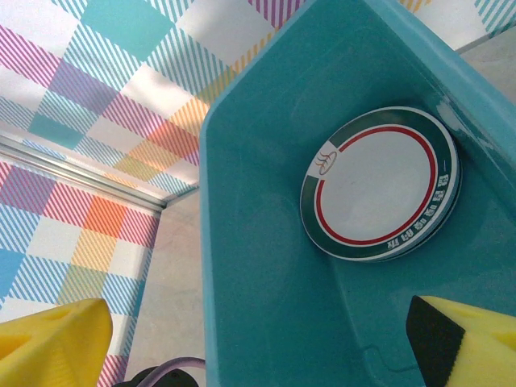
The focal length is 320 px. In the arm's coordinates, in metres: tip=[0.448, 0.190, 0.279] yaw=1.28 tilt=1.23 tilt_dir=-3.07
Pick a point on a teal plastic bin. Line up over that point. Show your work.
Teal plastic bin: pixel (298, 316)
Going straight down, the gripper lands at: (500, 378)
Gap right in the image: about -0.126 m
Gap up in the image: about 0.054 m
Image right, in the arm's axes = (cos(yaw), sin(yaw)) = (cos(1.28), sin(1.28)) = (0.287, 0.958)
Image up, in the arm's axes = (-sin(yaw), cos(yaw)) = (-0.958, 0.287)
Move = gap right * image right + gap up * image up = -0.126 * (0.287, 0.958) + 0.054 * (-0.958, 0.287) = (-0.088, -0.105) m
New position = tip + move = (0.448, 0.190) + (-0.088, -0.105) = (0.360, 0.085) m
Length of the move = sqrt((-0.088)^2 + (-0.105)^2) = 0.137 m
Lined up already (within 0.02 m)? 0.137 >= 0.02, so no
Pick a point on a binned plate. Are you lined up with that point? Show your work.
Binned plate: pixel (380, 185)
Going straight down, the gripper lands at: (500, 378)
Gap right in the image: about -0.034 m
Gap up in the image: about 0.187 m
Image right, in the arm's axes = (cos(yaw), sin(yaw)) = (cos(1.28), sin(1.28)) = (0.287, 0.958)
Image up, in the arm's axes = (-sin(yaw), cos(yaw)) = (-0.958, 0.287)
Move = gap right * image right + gap up * image up = -0.034 * (0.287, 0.958) + 0.187 * (-0.958, 0.287) = (-0.189, 0.021) m
New position = tip + move = (0.448, 0.190) + (-0.189, 0.021) = (0.259, 0.211) m
Length of the move = sqrt((-0.189)^2 + 0.021^2) = 0.190 m
Lined up (within 0.02 m)? 0.190 >= 0.02, so no
